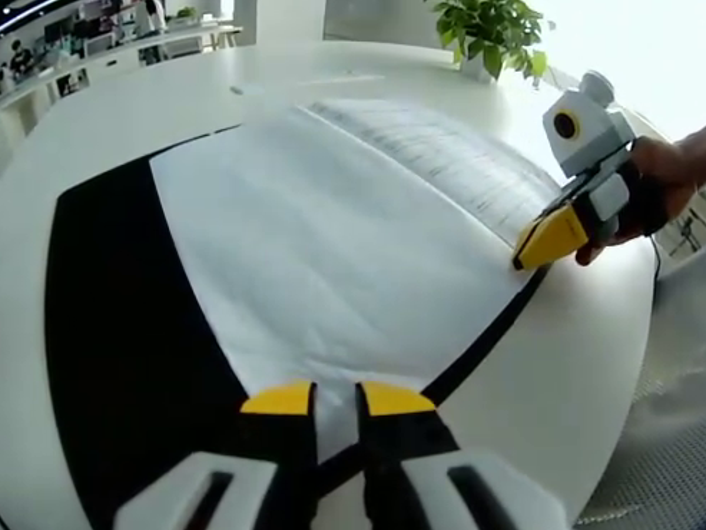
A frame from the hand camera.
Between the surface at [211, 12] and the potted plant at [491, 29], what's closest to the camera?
potted plant at [491, 29]
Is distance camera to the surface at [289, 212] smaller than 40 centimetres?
yes
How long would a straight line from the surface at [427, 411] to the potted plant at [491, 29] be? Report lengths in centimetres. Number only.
89.4
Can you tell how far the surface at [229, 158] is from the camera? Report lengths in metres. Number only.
0.238
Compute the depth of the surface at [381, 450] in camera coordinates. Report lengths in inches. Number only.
2.7
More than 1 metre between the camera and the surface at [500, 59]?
no
